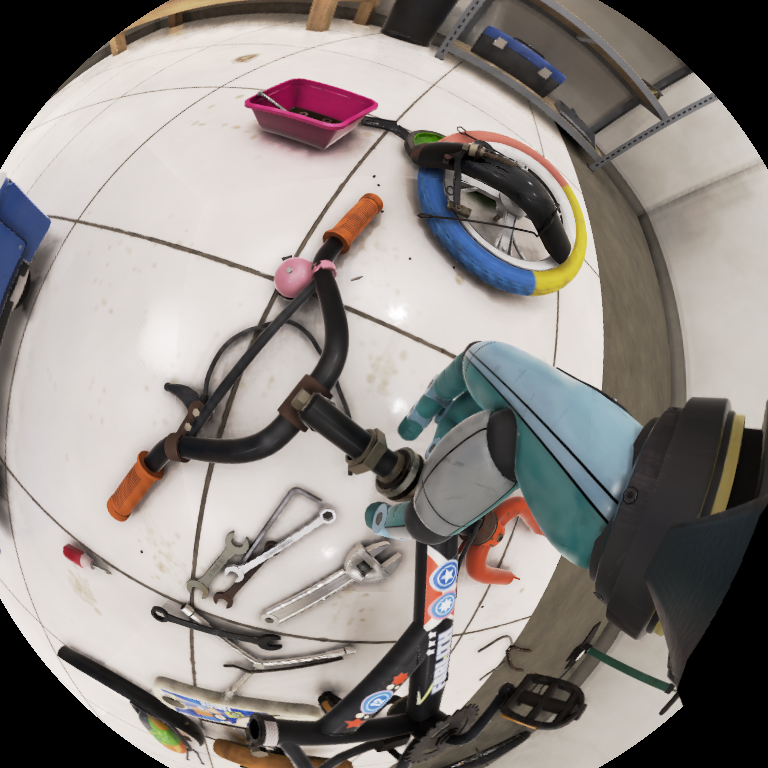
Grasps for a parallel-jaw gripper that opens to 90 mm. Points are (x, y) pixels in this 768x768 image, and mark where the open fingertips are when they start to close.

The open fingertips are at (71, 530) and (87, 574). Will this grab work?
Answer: Yes

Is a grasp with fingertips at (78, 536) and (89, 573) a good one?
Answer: Yes

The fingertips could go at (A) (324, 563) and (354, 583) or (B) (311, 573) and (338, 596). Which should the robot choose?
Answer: B

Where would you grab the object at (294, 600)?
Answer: [[312, 574], [333, 599]]

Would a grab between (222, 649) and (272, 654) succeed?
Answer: Yes

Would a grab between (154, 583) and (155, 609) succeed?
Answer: No

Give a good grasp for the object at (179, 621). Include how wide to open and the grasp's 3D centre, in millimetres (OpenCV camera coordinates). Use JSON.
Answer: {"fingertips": [[236, 623], [237, 655]], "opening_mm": 75, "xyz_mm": [-184, 321, 180]}

